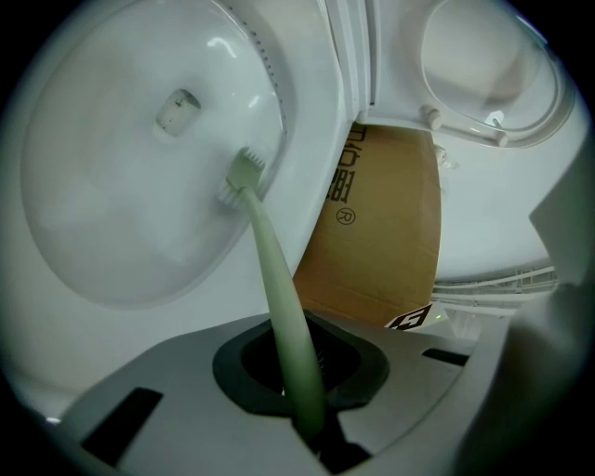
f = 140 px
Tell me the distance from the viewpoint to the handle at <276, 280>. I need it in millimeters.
Estimated at 98 millimeters.
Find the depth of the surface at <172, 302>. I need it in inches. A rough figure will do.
Roughly 5 inches.
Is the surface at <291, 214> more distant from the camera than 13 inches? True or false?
False.
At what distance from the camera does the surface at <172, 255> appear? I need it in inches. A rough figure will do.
About 6 inches from the camera.
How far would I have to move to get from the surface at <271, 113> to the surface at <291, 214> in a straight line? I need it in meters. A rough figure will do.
It's about 0.23 meters.
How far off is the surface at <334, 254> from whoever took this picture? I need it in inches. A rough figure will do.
Depth: 10 inches.
